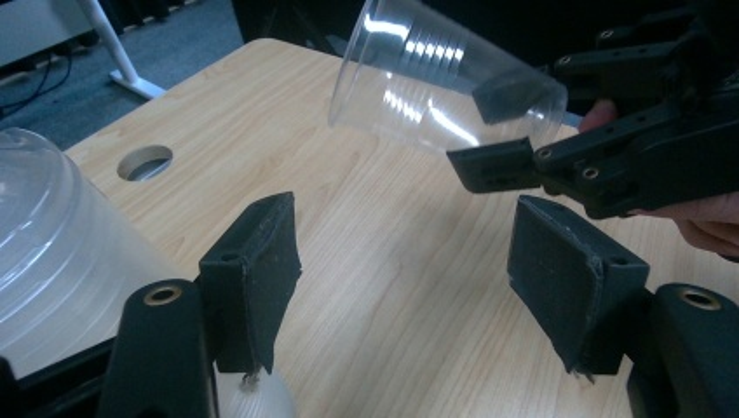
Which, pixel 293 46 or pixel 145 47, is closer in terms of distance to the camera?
pixel 293 46

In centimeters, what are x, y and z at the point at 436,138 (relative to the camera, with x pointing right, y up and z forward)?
(3.1, 3.3, 17.8)

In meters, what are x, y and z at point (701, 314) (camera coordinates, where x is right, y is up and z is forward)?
(0.054, -0.017, 0.061)

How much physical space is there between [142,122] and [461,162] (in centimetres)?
36.4

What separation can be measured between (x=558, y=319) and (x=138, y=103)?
176.1 centimetres

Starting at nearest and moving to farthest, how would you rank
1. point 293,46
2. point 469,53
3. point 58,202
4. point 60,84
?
point 58,202
point 469,53
point 293,46
point 60,84

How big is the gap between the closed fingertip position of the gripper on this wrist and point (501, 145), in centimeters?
7.8

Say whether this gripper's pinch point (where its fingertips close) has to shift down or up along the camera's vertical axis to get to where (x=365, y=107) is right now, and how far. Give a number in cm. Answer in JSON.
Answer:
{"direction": "up", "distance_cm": 5.3}

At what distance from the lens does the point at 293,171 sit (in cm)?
33.8

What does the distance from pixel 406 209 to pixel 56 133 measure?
5.356 ft

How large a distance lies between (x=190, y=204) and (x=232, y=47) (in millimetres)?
1714

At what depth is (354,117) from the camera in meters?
0.174

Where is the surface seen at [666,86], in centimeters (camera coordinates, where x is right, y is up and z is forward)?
(12.1, 5.0, 15.3)

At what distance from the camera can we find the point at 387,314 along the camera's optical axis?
247 mm

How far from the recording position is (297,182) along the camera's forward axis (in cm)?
32.9

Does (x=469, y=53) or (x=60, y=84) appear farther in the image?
(x=60, y=84)

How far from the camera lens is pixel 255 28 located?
135.9cm

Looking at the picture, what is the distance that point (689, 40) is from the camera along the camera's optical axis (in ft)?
0.483

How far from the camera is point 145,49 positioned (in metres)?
1.790

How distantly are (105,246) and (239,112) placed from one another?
1.142ft

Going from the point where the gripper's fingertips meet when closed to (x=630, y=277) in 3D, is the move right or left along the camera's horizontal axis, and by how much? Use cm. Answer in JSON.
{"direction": "right", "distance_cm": 3.8}

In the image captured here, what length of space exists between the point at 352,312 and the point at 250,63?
360mm

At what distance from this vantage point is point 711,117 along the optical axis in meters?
0.121

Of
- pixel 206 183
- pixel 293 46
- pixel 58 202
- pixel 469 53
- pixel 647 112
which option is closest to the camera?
pixel 58 202

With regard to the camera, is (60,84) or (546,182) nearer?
(546,182)

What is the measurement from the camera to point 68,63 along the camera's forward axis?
1704 millimetres

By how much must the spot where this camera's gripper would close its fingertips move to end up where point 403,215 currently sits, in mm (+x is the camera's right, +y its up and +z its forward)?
(17, 3, 188)
